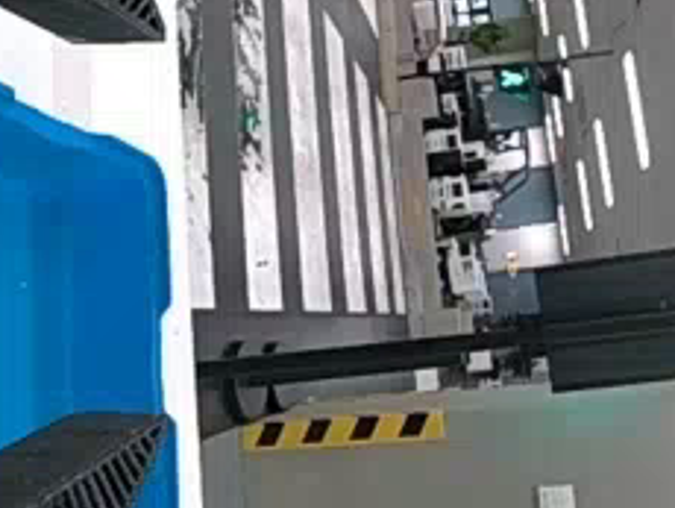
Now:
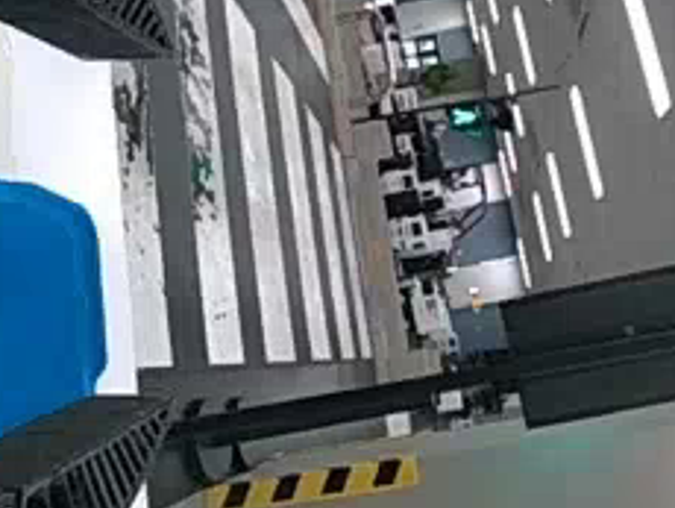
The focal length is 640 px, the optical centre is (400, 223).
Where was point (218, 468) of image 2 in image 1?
[254, 407]
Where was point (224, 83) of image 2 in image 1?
[275, 35]
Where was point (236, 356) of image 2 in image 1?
[274, 303]
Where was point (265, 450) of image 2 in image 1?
[299, 394]
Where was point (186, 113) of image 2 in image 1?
[237, 63]
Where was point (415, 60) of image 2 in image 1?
[466, 17]
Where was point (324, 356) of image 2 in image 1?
[359, 309]
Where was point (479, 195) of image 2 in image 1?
[523, 159]
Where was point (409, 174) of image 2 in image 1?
[453, 134]
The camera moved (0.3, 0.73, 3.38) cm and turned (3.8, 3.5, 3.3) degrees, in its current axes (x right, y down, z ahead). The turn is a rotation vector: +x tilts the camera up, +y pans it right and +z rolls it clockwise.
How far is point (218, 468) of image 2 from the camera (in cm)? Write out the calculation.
Match in image 1: (254, 407)
Lens distortion: small
Without the rotation = (254, 407) rotated by (-3.8, -3.5, -3.3) degrees = (221, 467)
Parallax in x = 221 - 218 = 3 px, too small to triangulate
Depth ~ 243.5 cm
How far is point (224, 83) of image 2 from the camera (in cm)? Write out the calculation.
Match in image 1: (275, 35)
Lens distortion: small
Without the rotation = (275, 35) rotated by (-3.8, -3.5, -3.3) degrees = (227, 87)
Parallax in y = 87 - 83 = 4 px, too small to triangulate
Depth ~ 348.3 cm
